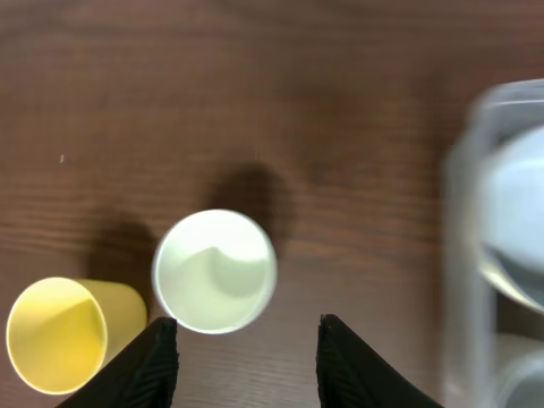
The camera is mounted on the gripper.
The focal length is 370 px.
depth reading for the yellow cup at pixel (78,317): 30.4 centimetres.
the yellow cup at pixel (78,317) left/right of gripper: Left.
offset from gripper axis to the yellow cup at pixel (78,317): 13.3 centimetres to the left and 14.6 centimetres down.
